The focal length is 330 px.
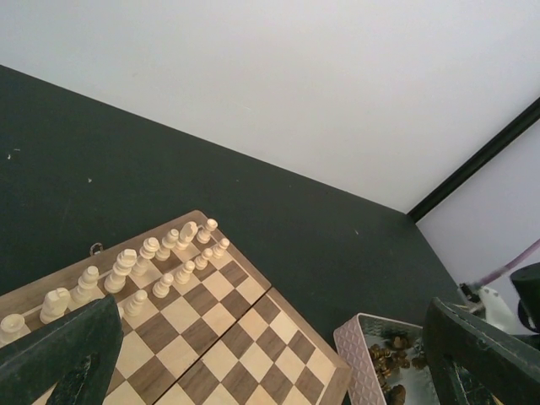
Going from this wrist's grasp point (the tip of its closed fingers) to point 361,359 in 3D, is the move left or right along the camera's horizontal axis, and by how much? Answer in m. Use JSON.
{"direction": "right", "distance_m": 0.111}

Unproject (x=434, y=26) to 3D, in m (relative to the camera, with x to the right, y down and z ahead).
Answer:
(0.302, -0.330, 0.605)

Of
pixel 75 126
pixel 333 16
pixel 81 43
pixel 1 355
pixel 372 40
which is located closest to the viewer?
pixel 1 355

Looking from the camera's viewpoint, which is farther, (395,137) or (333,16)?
(395,137)

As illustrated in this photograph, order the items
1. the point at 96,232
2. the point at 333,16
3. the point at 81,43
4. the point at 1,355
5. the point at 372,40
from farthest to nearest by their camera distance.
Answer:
the point at 372,40, the point at 333,16, the point at 81,43, the point at 96,232, the point at 1,355

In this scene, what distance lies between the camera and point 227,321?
35.3 cm

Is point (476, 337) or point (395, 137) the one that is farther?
point (395, 137)

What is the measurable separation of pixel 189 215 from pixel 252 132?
1.007 ft

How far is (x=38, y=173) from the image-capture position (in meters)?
0.38

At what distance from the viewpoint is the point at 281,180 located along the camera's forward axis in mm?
691

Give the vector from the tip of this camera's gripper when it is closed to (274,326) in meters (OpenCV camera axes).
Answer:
(0.003, 0.108, 0.287)

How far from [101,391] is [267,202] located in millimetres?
519

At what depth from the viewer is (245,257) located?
0.47 m

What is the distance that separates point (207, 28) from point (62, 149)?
28.8 cm

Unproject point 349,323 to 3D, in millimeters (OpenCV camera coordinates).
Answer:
(106, 160, 446)

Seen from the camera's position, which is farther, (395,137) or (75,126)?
(395,137)

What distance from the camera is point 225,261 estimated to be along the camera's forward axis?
412 millimetres

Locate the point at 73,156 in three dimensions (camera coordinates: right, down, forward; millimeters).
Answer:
(-258, -64, 429)

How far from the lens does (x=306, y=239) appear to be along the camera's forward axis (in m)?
0.59

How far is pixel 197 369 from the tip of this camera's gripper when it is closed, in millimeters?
245

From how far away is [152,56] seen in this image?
0.54 m

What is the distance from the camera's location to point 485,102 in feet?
2.50

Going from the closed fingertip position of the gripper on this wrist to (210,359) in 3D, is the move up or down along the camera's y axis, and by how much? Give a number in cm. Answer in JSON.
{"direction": "down", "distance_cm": 11.4}

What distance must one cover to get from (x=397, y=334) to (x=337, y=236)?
0.692 feet

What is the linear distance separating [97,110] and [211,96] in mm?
194

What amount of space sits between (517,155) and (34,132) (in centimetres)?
100.4

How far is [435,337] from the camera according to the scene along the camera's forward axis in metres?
0.09
